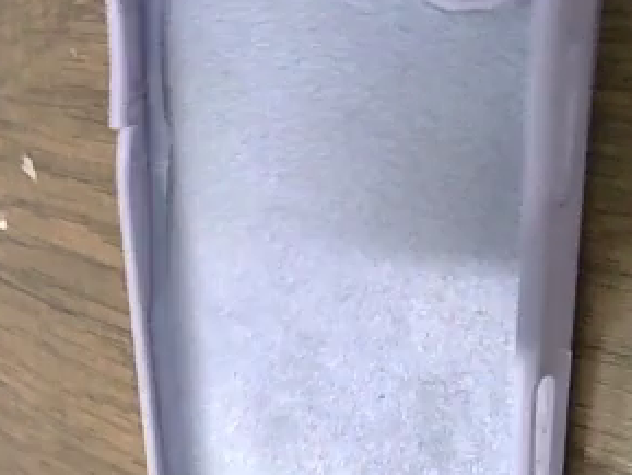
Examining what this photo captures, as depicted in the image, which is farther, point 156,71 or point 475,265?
point 156,71

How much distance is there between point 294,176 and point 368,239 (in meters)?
0.02

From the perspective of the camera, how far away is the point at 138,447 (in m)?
0.19

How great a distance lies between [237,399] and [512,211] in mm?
65

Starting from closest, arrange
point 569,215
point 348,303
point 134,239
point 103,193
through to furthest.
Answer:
point 569,215
point 348,303
point 134,239
point 103,193

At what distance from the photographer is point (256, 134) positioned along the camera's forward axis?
5.26 inches

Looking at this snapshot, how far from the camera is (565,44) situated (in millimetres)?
92

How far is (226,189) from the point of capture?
0.460 feet

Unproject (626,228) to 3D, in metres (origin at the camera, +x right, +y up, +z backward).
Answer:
(0.037, 0.001, -0.102)

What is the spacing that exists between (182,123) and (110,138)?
1.55 inches

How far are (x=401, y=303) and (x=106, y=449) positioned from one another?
109 millimetres

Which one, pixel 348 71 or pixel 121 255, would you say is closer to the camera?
pixel 348 71

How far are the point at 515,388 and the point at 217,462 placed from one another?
7.0 cm

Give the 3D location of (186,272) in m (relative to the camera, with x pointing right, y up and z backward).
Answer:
(-0.023, -0.006, -0.151)

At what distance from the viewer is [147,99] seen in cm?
14.0

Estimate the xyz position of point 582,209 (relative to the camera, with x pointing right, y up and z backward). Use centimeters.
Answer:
(3.3, 0.3, -10.6)

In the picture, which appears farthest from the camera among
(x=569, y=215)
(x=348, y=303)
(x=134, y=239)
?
(x=134, y=239)

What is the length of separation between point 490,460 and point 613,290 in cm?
3.0

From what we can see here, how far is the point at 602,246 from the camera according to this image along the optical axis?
10.5cm

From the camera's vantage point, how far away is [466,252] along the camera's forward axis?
11.2cm

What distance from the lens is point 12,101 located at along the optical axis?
0.661 feet

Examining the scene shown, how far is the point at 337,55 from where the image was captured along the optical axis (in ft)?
0.40

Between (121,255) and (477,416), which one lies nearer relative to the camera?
(477,416)
